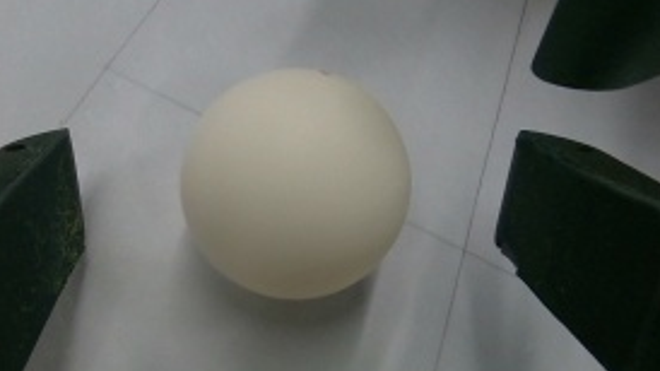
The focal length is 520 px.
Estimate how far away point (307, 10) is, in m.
0.142
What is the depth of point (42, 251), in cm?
7.9
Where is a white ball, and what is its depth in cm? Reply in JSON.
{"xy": [295, 179], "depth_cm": 7.5}
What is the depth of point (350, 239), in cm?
7.9
